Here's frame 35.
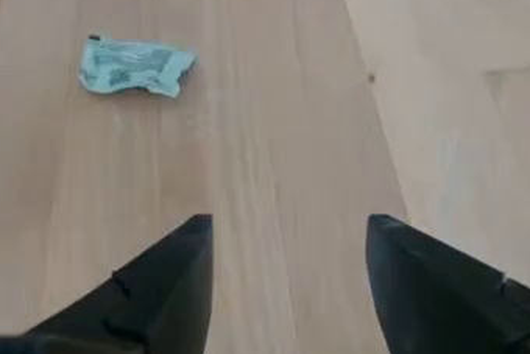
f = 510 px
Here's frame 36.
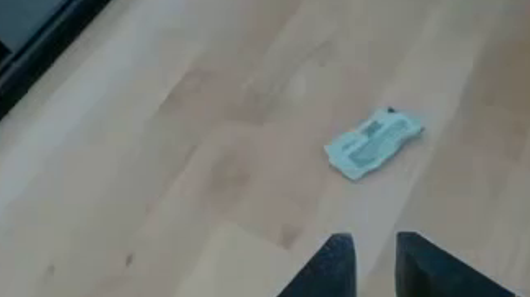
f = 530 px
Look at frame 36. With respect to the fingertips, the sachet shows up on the right side of the frame.
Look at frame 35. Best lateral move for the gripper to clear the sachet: right.
